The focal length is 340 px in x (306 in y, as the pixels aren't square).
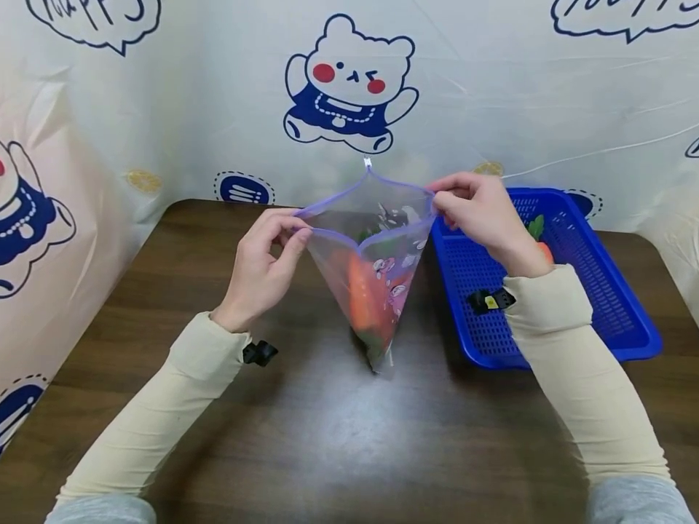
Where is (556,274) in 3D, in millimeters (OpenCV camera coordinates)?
(185, 13, 294)

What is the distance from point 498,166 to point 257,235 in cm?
44.0

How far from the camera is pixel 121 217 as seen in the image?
671 millimetres

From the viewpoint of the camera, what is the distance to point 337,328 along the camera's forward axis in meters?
0.55

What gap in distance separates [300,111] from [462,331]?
1.401ft

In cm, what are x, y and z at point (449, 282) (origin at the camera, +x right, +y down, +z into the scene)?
(14.5, 3.3, 48.5)

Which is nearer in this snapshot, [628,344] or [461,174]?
[461,174]

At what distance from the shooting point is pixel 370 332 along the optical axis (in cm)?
48.3

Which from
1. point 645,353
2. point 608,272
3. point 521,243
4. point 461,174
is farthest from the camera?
point 608,272

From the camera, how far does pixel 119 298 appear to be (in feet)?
2.00

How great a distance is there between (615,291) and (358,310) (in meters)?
0.38

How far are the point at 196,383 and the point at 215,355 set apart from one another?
1.34 inches

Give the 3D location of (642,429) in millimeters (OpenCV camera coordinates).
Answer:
(250, 159, 275)

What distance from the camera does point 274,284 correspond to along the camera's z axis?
345mm

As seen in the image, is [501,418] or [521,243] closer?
[521,243]

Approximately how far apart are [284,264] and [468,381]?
13.73 inches

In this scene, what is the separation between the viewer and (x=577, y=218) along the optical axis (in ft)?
1.85

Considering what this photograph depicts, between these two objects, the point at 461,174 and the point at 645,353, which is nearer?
the point at 461,174

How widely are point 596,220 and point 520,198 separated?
7.37 inches

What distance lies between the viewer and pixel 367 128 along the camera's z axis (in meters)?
0.53

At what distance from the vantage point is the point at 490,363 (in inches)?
16.21

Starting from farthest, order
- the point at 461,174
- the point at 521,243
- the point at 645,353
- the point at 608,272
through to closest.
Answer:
the point at 608,272 → the point at 645,353 → the point at 461,174 → the point at 521,243

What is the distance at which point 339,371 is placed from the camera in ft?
1.70
